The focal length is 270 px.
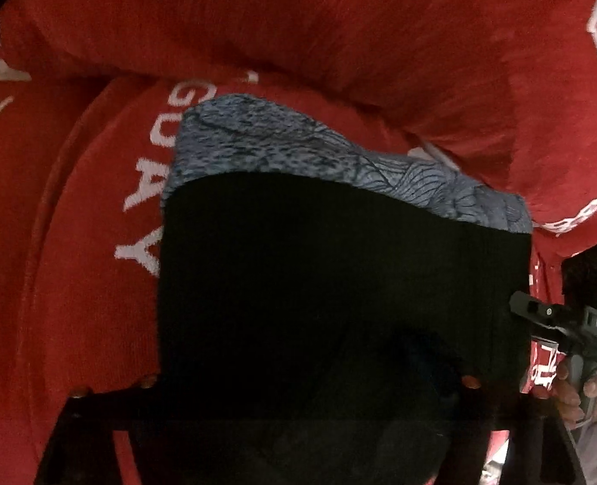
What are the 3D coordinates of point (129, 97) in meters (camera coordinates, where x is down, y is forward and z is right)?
(-0.099, 0.132, -0.115)

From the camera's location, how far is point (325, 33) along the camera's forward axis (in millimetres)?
113

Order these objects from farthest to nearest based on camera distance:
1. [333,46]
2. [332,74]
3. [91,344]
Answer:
[332,74], [333,46], [91,344]

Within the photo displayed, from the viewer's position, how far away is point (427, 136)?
0.671 feet

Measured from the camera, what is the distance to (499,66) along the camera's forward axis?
3.99 inches

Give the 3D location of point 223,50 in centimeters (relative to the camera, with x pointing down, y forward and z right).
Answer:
(-12.2, 13.0, -4.8)

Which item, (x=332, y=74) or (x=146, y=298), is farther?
(x=332, y=74)

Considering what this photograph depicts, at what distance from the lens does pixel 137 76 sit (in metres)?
0.13

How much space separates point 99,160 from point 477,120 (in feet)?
0.85

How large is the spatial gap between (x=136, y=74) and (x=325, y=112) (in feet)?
0.48

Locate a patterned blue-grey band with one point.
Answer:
(308, 151)

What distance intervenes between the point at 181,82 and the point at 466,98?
0.643 ft

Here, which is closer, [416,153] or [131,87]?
[131,87]

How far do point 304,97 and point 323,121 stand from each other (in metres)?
0.02

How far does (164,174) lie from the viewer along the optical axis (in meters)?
0.13

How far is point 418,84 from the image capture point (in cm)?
13.9

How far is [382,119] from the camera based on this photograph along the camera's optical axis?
20.6 centimetres

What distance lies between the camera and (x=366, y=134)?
7.65 inches
